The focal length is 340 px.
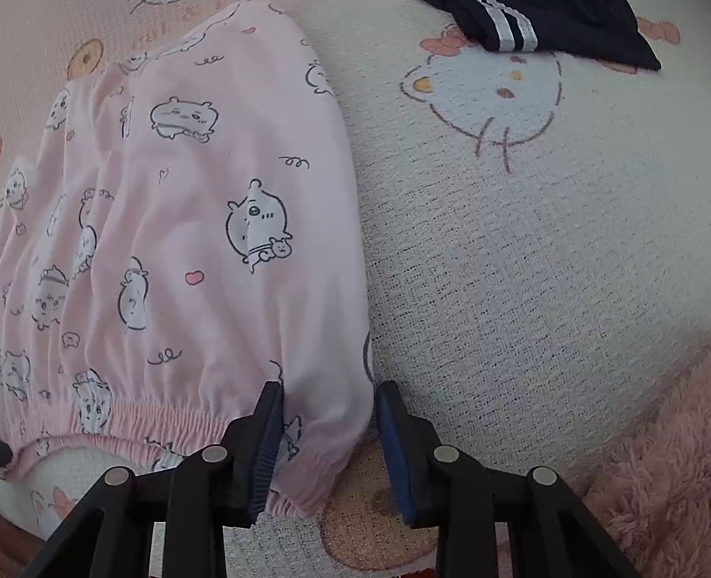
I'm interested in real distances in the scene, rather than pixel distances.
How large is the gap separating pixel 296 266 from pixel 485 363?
0.086 m

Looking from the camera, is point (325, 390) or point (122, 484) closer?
point (122, 484)

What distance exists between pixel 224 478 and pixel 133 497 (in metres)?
0.026

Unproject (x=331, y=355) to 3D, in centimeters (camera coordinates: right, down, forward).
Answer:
(-0.9, 2.5, 12.3)

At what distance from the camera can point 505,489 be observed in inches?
2.67

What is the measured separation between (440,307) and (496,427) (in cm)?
5.5

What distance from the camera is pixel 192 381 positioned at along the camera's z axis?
0.127m

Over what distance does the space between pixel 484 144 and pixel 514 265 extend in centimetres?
6.4

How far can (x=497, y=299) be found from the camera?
131 mm

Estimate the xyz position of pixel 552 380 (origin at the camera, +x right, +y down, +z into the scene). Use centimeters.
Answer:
(8.4, 3.7, 12.1)

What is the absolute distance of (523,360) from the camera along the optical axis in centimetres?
12.4

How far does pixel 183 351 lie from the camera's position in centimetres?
13.0

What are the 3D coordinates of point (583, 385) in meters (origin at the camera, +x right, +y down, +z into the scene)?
(0.102, 0.040, 0.118)

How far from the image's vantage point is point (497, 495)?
0.066m

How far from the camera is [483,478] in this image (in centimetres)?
6.9

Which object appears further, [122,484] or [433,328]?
[433,328]

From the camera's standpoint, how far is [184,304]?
13.4 centimetres

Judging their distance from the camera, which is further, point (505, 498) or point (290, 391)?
point (290, 391)

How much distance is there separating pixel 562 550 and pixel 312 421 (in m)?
0.098

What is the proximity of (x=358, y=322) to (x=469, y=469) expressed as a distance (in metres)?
0.069

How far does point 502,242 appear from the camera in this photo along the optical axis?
0.137 m
